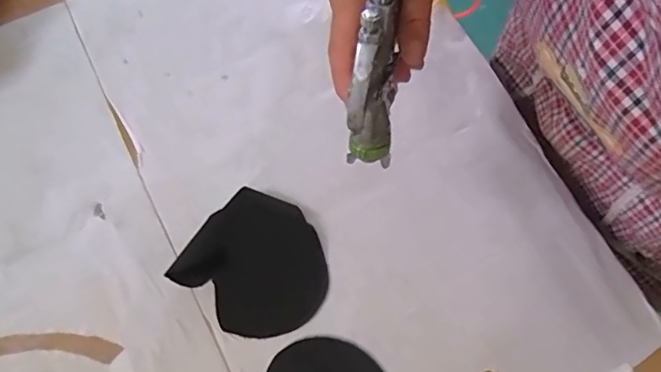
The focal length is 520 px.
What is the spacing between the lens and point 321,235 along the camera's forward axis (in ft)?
1.580

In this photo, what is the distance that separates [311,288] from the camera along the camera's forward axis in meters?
0.467

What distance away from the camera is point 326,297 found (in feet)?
1.526

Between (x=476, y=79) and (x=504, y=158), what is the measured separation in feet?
0.312

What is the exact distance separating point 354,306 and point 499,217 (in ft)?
0.521

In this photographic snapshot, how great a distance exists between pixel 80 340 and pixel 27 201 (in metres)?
0.141

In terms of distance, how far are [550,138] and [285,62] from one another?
271 millimetres

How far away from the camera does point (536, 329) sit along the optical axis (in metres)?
0.462

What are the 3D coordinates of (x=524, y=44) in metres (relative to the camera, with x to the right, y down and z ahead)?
(0.185, -0.135, 0.493)

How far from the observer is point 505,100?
53.8 cm

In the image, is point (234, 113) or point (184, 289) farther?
point (234, 113)

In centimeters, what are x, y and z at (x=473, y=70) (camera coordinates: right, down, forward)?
(15.3, -12.4, 55.1)

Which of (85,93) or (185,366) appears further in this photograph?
(85,93)

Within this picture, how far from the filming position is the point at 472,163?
1.655 feet

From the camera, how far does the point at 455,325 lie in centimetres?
46.2

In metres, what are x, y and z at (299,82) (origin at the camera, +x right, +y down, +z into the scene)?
(-0.031, -0.106, 0.530)

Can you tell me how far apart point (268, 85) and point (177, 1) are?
14.2 cm

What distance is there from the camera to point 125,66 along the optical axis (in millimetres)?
528

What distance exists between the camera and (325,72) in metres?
0.532

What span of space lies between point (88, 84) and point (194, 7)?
5.43 inches
